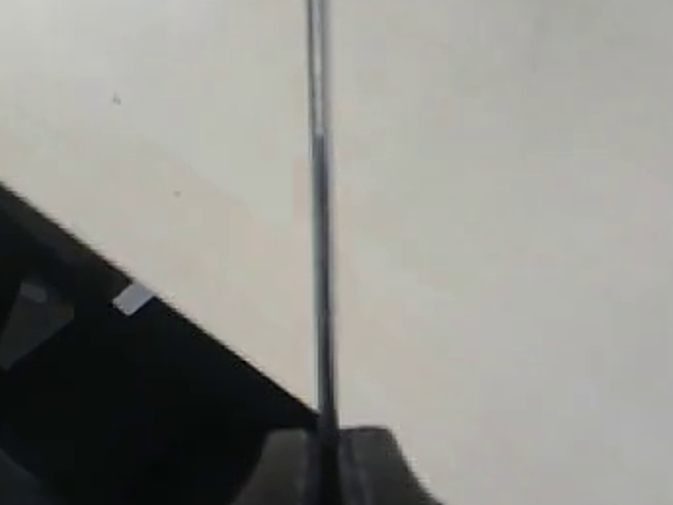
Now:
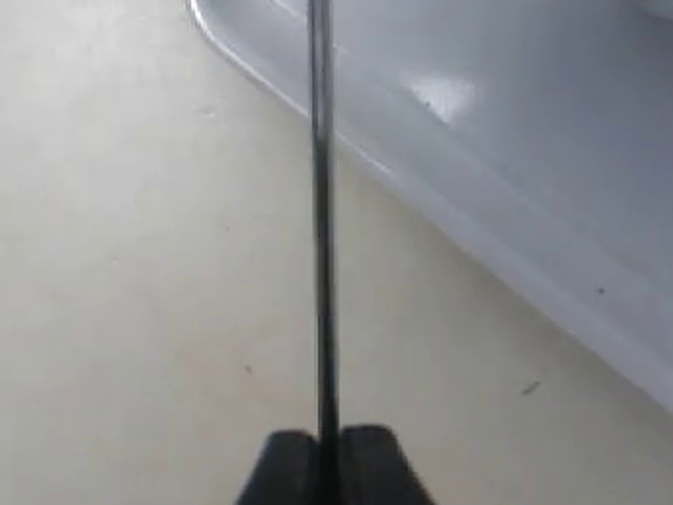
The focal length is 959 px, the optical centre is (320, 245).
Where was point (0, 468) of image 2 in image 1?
out of view
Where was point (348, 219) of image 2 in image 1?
out of view
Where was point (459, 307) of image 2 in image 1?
out of view
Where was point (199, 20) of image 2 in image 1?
out of view
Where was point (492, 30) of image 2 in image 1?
out of view
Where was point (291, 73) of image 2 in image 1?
out of view
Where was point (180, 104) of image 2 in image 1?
out of view
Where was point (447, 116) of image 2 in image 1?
out of view
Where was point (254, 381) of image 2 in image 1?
out of view
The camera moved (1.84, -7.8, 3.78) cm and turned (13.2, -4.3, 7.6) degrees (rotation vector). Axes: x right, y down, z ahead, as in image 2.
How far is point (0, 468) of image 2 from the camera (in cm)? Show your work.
Same point in image 1: out of view, so can't triangulate
Depth ≈ 30.1 cm
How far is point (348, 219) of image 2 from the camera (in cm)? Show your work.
Same point in image 1: out of view, so can't triangulate
Depth ≈ 24.3 cm
